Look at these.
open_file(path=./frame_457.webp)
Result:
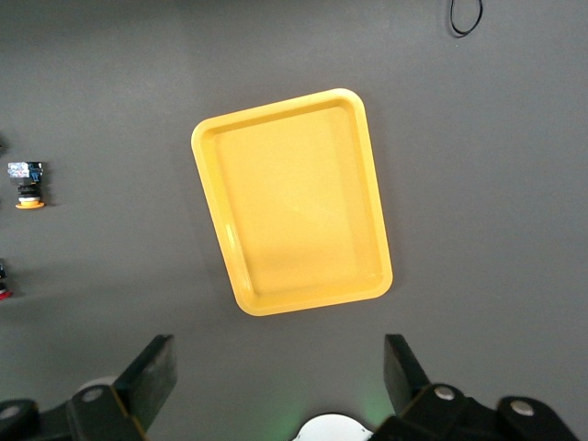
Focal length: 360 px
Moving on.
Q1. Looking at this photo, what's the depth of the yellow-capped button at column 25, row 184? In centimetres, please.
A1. about 59.1 centimetres

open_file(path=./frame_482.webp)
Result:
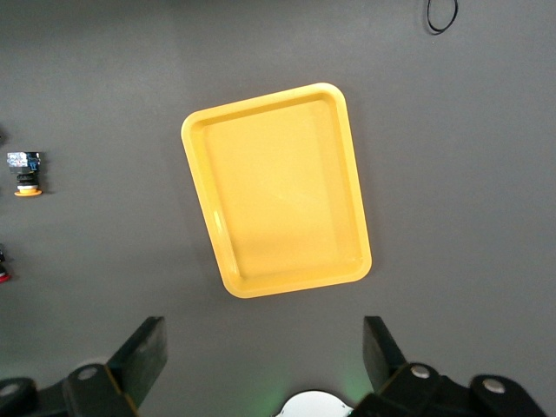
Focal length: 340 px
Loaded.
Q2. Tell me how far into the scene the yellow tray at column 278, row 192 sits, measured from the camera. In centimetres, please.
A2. about 58.1 centimetres

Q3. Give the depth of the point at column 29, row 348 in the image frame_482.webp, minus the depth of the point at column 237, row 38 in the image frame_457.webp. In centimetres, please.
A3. 19.5 centimetres

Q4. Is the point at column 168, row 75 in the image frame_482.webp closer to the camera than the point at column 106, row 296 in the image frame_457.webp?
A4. yes

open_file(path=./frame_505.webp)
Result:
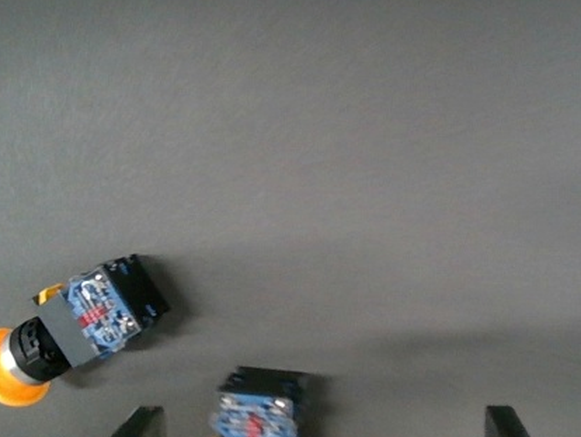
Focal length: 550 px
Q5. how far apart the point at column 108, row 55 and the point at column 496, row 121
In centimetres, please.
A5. about 17.4 centimetres

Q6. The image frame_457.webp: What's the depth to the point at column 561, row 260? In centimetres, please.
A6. about 56.8 centimetres

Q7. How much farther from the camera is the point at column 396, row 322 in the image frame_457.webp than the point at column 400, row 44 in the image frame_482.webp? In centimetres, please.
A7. 11.7 centimetres

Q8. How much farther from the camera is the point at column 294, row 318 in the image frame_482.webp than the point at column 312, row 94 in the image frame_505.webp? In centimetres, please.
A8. 40.7 centimetres

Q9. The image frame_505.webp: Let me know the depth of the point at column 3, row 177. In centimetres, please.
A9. about 27.4 centimetres

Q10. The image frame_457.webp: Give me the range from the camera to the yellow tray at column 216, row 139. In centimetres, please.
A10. about 56.4 centimetres

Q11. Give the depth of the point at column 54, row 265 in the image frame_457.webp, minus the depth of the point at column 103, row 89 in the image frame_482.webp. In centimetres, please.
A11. 9.0 centimetres

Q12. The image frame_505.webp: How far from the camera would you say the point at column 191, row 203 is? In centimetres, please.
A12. about 25.7 centimetres

